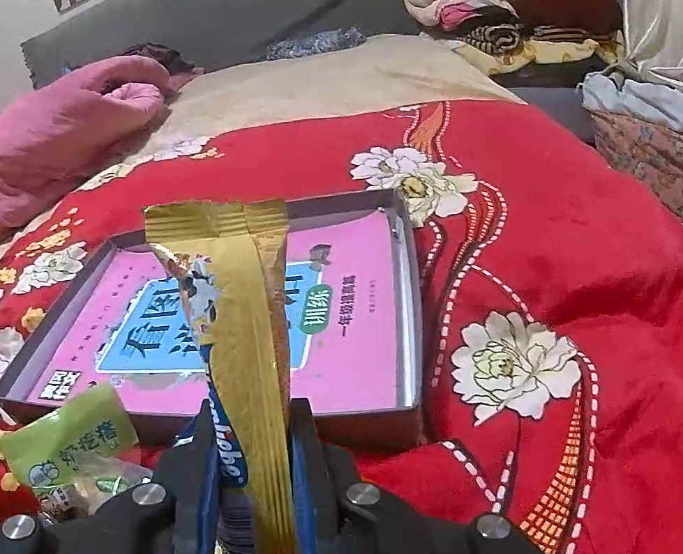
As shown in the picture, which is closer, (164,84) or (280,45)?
(164,84)

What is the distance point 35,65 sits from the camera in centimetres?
179.4

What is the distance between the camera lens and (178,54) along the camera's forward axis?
169.8cm

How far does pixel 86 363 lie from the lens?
0.291 metres

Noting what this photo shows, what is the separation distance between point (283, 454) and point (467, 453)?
0.123 metres

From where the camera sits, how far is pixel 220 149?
2.168 feet

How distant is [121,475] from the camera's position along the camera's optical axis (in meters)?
0.156

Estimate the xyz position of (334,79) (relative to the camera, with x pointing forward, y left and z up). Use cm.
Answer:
(102.4, 0.0, 50.9)

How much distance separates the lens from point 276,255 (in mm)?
110

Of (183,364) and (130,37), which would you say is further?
(130,37)

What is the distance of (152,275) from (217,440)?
32.8 centimetres

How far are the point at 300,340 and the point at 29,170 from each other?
758 mm

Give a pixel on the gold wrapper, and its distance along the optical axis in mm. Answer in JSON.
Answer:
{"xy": [256, 344], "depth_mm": 96}

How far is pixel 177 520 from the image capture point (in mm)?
65

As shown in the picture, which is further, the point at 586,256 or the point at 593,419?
the point at 586,256

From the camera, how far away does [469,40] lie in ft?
4.539

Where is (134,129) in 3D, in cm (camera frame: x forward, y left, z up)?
(94.9, 50.6, 38.6)

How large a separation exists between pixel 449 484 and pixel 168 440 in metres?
0.150
